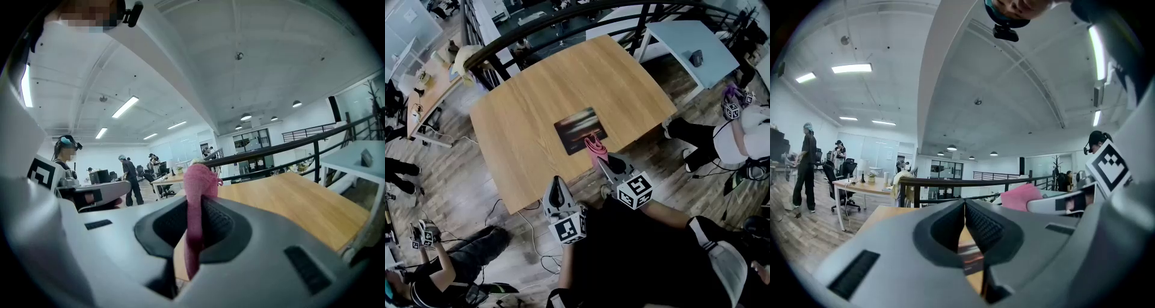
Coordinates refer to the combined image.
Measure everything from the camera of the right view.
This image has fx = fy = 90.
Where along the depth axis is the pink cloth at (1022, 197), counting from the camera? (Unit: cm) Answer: 15.3 cm
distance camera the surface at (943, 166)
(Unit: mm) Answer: 6378 mm
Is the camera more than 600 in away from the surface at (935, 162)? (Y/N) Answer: N
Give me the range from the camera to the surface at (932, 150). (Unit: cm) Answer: 615.9 cm
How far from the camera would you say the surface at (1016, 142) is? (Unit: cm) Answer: 469.8 cm
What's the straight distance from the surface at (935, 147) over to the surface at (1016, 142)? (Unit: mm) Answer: 5198 mm
